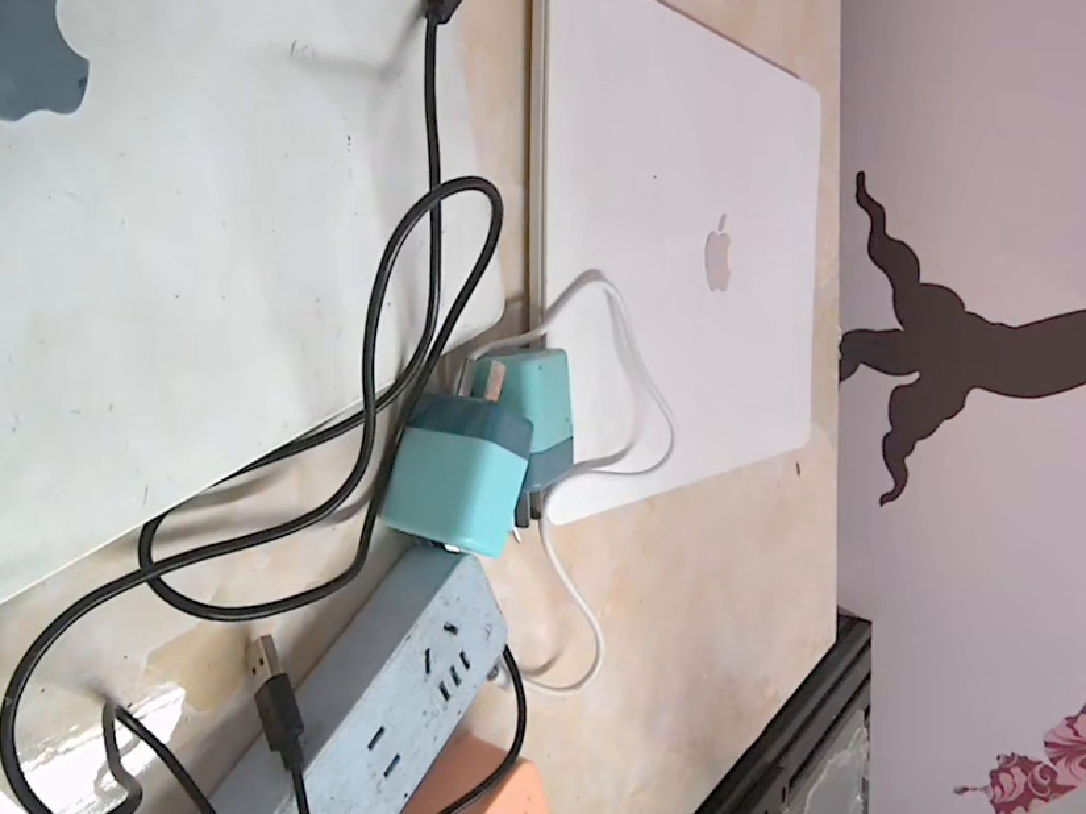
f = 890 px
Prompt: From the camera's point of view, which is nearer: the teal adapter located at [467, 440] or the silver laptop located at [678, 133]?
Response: Going with the teal adapter.

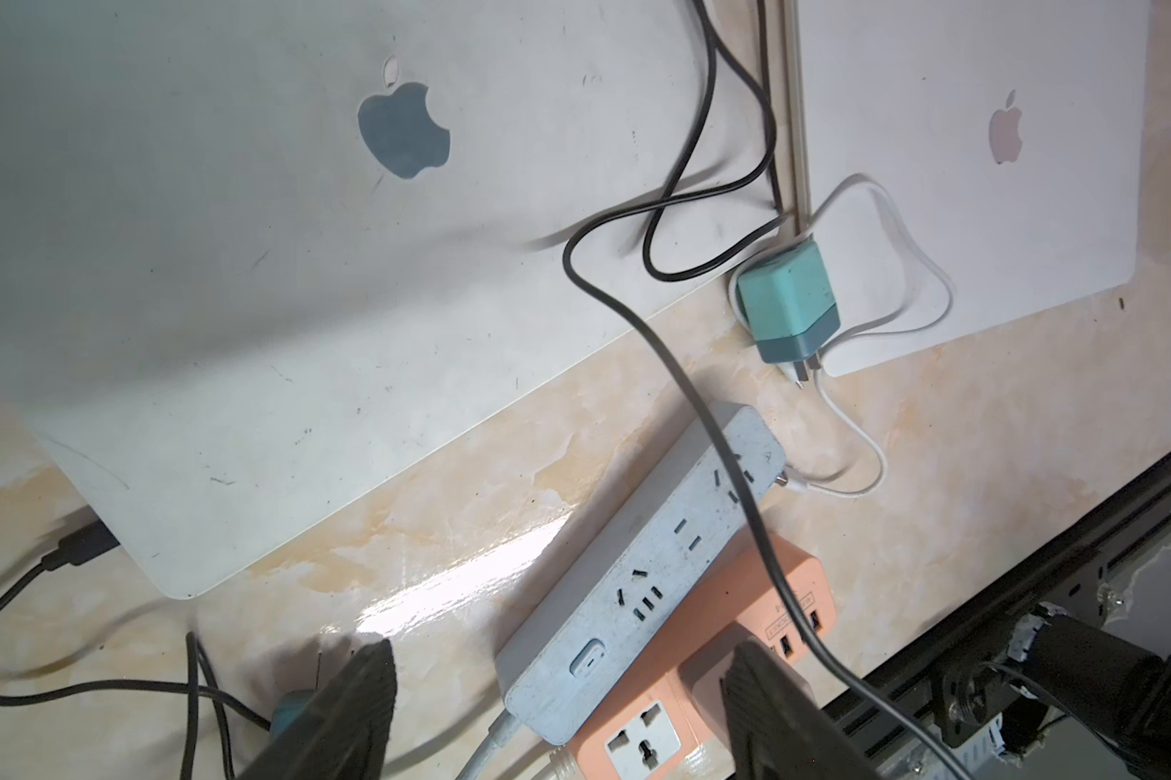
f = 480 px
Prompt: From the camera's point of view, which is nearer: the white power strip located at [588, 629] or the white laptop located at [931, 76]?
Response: Going with the white power strip.

